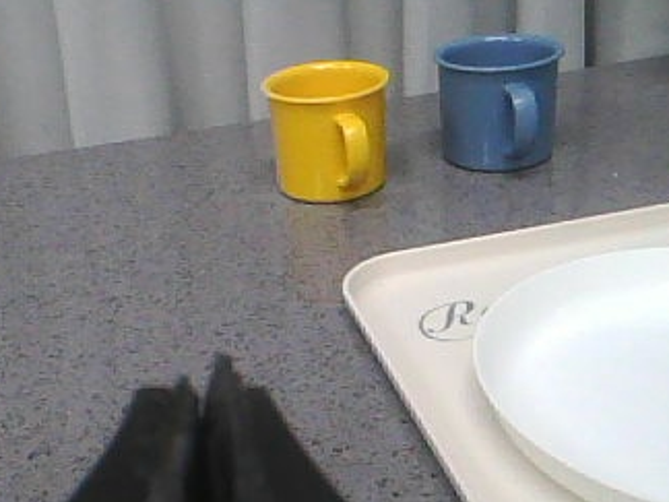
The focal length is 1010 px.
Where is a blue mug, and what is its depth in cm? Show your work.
Location: (500, 77)
Opposite edges: (440, 102), (554, 102)
Span in the image = 554 - 440 = 114 px
True span ≈ 6.8 cm
Distance = focal length · true span / span in the image = 1010 · 6.8 / 114 = 60.2 cm
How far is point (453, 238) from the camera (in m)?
0.559
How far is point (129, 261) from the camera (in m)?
0.580
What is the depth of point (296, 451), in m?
0.098
